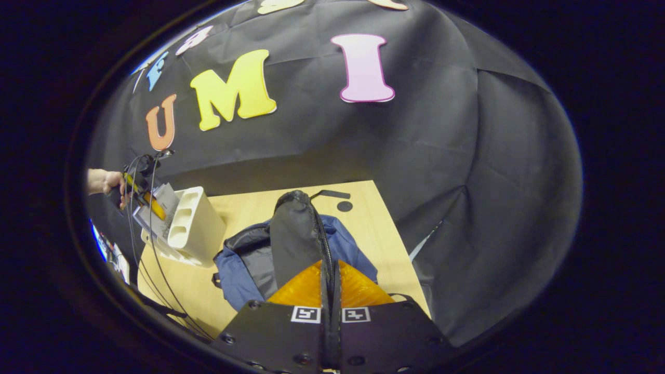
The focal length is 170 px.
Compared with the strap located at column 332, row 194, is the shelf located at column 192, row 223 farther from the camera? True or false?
false
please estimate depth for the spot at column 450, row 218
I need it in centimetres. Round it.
It's roughly 67 centimetres from the lens.
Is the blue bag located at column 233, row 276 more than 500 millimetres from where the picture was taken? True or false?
false
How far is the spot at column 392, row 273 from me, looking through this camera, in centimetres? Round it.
I'd estimate 37 centimetres.
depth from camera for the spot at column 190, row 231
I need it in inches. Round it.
14 inches, roughly.
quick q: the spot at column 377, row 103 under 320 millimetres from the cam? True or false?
false
